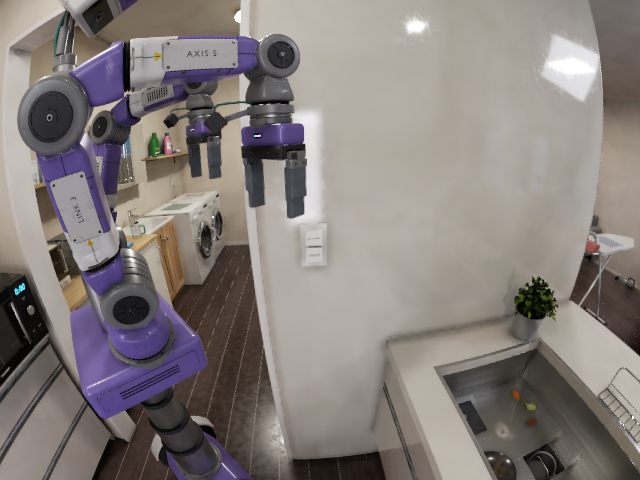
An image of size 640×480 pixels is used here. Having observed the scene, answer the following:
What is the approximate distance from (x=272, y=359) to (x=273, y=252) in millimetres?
388

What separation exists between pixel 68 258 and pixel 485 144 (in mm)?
2124

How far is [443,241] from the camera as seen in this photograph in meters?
0.766

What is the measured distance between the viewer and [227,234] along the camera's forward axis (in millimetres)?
4057

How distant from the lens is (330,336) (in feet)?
2.781

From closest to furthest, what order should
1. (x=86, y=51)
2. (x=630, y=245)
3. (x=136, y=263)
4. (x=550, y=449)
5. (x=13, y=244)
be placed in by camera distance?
(x=136, y=263) < (x=550, y=449) < (x=13, y=244) < (x=86, y=51) < (x=630, y=245)

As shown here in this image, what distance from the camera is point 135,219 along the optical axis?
247.2 centimetres

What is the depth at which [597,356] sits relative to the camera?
0.587 metres

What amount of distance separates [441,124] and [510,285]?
0.639 meters

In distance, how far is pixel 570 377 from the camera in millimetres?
570

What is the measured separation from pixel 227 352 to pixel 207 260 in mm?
1503

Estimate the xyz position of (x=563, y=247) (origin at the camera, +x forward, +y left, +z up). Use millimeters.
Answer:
(827, -982, -30)

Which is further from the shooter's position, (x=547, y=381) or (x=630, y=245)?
(x=630, y=245)

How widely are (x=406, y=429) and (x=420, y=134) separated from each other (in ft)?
2.780

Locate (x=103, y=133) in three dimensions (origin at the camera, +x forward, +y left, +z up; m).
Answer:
(0.530, 0.556, 0.273)

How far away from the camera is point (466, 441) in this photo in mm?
474

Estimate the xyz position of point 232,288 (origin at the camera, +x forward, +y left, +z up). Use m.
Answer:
(2.881, 0.942, -0.522)

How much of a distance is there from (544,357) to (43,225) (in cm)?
272.9

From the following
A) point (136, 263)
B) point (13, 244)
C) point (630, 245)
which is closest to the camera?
point (136, 263)

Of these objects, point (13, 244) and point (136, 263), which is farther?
point (13, 244)

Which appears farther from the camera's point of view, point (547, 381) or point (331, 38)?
point (547, 381)

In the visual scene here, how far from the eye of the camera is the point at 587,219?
2.616 feet

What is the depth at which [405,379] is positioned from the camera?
698mm
